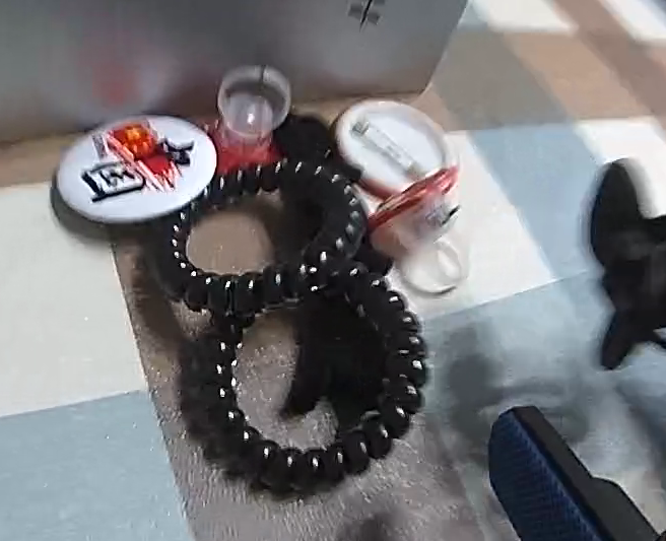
depth check: the white printed badge beyond point (472, 227)? If it isn't there, say "N/A".
=> No.
does point (575, 62) sit closer to the lens than point (606, 495) does
=> No.
